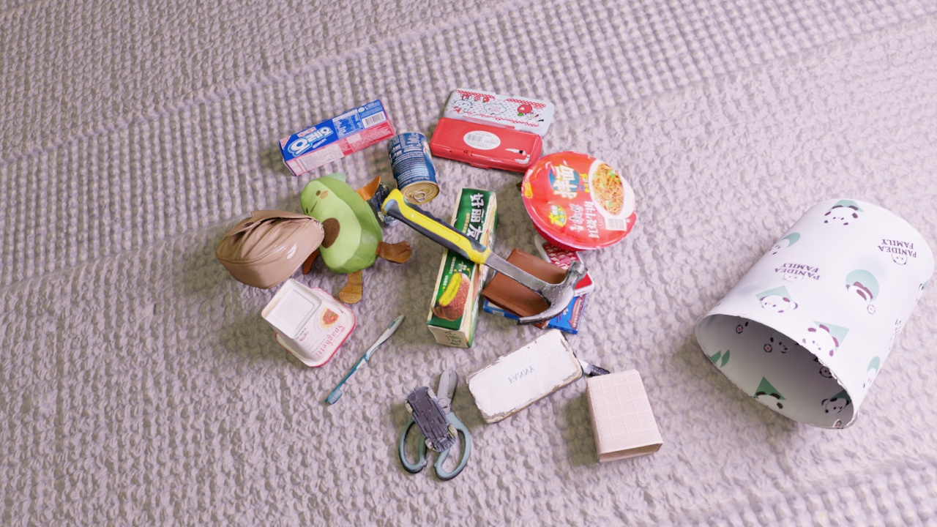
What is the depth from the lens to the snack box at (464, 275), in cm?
108.5
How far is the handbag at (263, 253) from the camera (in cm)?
112.7
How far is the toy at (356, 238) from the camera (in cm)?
115.5
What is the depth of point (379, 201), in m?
1.18
